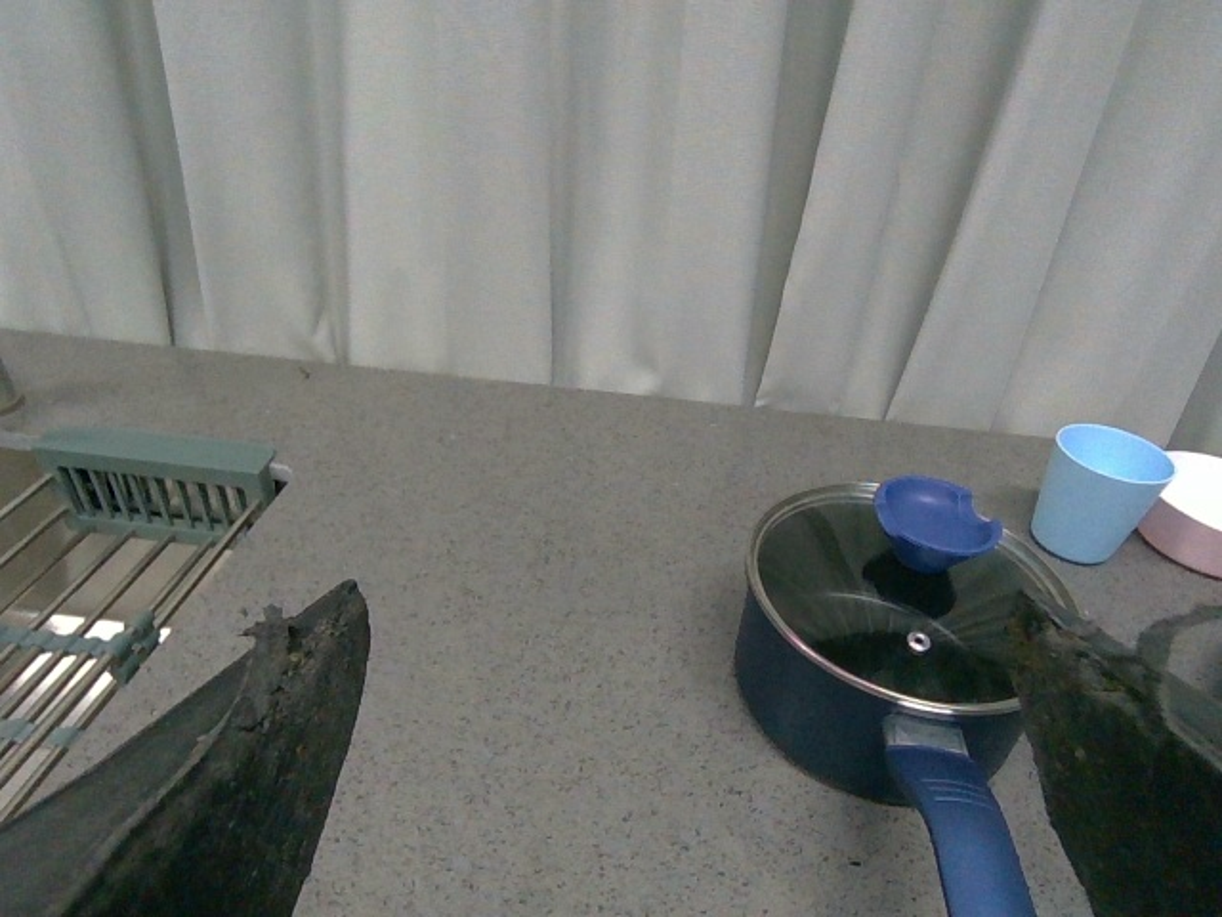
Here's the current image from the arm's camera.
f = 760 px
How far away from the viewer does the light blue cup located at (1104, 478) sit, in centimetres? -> 51.4
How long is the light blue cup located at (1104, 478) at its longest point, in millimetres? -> 102
